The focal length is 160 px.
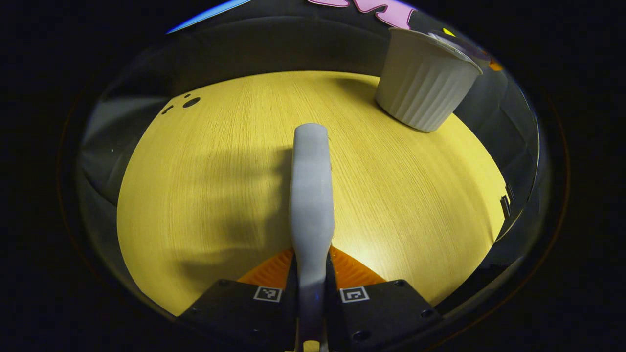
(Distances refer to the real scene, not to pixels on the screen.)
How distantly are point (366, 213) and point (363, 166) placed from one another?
73 mm

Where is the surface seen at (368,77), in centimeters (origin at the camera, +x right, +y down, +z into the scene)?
(18.1, -36.9, 37.8)

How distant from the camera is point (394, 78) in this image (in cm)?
19.8

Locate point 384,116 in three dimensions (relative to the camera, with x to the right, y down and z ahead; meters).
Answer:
(0.145, -0.143, 0.269)

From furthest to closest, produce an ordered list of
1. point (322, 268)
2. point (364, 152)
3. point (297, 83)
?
point (297, 83)
point (364, 152)
point (322, 268)

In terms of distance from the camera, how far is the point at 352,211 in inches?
6.67

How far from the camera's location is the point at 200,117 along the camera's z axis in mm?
231

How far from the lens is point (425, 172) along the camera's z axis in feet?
0.664

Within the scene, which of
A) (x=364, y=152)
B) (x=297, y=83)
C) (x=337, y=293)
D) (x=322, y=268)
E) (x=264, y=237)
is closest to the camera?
(x=337, y=293)

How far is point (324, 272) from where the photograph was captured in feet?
0.323

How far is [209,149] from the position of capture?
7.68 inches

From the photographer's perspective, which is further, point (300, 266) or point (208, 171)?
point (208, 171)

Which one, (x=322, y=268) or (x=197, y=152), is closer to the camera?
(x=322, y=268)

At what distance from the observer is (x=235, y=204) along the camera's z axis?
0.528 feet

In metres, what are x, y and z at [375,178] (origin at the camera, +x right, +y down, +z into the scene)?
(0.082, -0.001, 0.193)

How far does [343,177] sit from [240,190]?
0.413ft

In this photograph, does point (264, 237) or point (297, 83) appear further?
point (297, 83)

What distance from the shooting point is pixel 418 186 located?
0.188 meters

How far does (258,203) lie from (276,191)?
25 mm

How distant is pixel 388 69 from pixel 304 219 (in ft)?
1.043

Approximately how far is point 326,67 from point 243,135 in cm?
36.7

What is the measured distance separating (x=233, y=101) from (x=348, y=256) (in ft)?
1.162

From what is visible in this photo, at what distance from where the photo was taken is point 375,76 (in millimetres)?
394
